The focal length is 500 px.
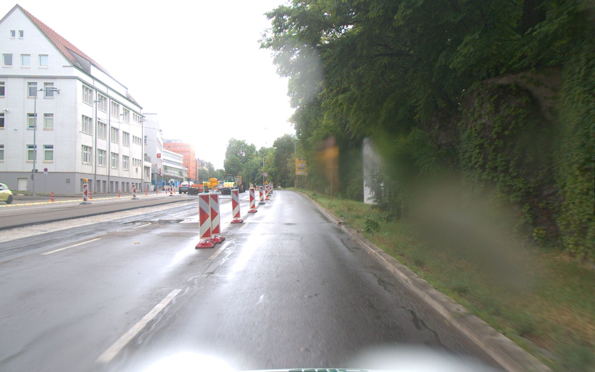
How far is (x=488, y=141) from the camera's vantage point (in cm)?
1260

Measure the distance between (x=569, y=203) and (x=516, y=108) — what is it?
3.28m

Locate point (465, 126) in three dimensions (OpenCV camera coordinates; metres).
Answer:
(4.61, -1.51, 14.12)

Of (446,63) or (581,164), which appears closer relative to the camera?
(581,164)

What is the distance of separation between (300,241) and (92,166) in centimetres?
6129

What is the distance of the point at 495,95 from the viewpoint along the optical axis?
40.1 feet

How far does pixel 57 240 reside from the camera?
43.5 feet

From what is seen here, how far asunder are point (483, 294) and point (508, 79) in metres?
7.27

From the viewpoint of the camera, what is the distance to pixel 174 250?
11.4 meters

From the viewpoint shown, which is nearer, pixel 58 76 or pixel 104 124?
pixel 58 76

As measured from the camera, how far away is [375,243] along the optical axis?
39.9 feet

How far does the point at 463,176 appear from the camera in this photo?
47.0 feet

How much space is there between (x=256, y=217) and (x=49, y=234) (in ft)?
29.4

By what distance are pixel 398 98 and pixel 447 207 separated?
4.32 metres

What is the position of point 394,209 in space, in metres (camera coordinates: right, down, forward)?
(4.08, 1.12, 22.13)

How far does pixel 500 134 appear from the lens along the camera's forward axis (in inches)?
487

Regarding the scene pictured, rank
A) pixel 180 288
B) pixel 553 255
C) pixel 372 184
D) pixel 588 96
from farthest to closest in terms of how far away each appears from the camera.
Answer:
pixel 372 184, pixel 553 255, pixel 588 96, pixel 180 288

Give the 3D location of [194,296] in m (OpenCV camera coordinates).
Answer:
(-1.47, 1.47, 6.80)

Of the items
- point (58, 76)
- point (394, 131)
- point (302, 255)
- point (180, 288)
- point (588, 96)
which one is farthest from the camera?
point (58, 76)

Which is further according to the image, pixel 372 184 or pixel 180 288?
pixel 372 184

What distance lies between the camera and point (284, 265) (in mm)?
9630

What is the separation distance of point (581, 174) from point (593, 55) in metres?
1.98

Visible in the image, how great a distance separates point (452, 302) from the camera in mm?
6197
